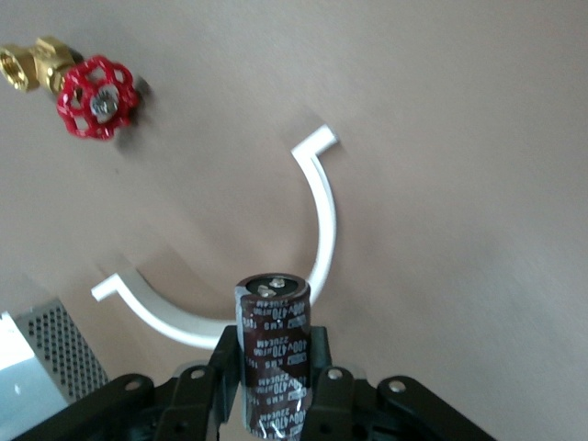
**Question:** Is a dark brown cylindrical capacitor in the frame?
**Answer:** yes

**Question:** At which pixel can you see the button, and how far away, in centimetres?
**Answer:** The camera can't see the button from here.

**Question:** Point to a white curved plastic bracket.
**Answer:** 197,328

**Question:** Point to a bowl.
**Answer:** I can't see the bowl here.

